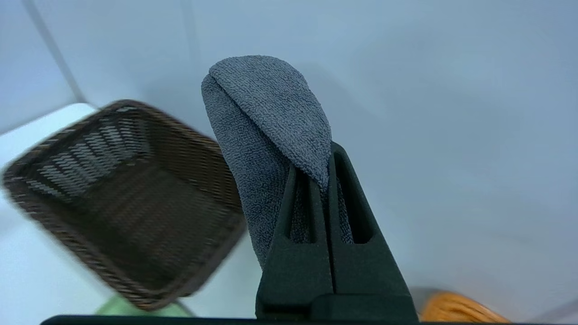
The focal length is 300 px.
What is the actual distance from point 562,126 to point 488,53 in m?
0.06

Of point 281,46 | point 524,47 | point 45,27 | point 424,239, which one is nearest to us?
point 524,47

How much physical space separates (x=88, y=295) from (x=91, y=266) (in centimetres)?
8.8

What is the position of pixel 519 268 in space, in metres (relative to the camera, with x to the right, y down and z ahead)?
(0.191, 0.085, 0.244)

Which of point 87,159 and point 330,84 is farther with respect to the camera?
point 87,159

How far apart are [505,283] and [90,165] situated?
1.839 feet

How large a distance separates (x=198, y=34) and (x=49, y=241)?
354 mm

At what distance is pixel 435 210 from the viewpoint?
0.855 feet

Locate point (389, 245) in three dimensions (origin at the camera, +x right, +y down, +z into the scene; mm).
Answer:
(108, 86, 321)

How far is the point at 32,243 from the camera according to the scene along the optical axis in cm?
40.1

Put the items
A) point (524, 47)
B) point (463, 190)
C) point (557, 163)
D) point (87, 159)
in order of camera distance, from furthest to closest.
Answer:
point (87, 159) > point (463, 190) > point (557, 163) > point (524, 47)

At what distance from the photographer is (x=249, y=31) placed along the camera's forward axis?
0.27 metres

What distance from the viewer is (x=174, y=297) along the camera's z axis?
278 mm

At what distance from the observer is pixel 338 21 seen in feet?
0.73

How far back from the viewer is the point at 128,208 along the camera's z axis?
45.0cm

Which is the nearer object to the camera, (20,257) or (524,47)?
(524,47)

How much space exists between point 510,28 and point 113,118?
0.51m

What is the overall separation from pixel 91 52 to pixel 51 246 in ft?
1.01

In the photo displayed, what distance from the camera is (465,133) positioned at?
21.2 centimetres

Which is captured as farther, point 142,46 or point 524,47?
point 142,46

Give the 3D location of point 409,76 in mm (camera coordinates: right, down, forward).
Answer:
(86, -65, 214)

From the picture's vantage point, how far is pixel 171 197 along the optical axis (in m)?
0.47

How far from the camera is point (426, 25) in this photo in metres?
0.19
